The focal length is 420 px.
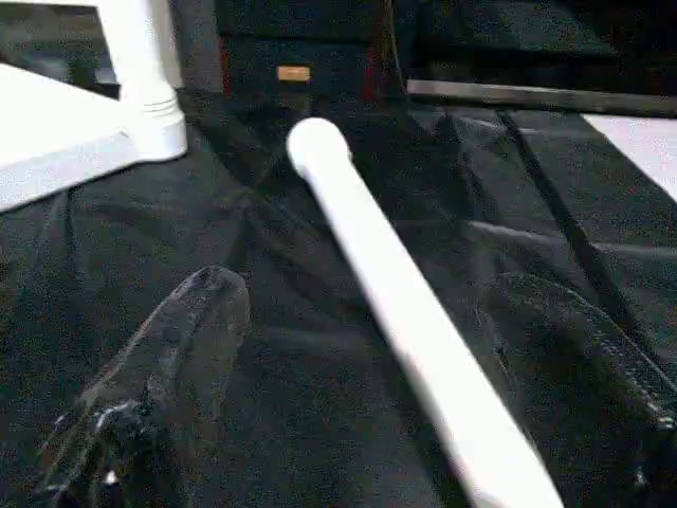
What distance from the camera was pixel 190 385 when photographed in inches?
2.78

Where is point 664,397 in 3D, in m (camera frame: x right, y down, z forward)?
(0.048, 0.021, 0.060)

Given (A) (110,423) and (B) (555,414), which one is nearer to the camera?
(A) (110,423)

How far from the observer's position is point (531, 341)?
0.082m

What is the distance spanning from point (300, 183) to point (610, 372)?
11.29 inches

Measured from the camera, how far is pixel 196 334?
73 mm

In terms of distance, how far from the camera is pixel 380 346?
0.195 metres

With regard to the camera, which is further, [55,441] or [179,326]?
[179,326]

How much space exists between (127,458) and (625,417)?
7.3 cm

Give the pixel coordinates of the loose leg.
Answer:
[391,286]

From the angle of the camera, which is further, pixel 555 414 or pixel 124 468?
pixel 555 414

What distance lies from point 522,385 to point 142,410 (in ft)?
0.233

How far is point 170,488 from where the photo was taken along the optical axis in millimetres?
64

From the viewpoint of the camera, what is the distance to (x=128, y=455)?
0.183ft

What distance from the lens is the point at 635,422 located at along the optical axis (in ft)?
0.202

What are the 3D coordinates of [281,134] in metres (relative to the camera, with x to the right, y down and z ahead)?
(-0.055, -0.123, 0.421)

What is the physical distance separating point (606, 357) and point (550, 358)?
0.037ft

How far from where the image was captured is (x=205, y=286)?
0.282ft
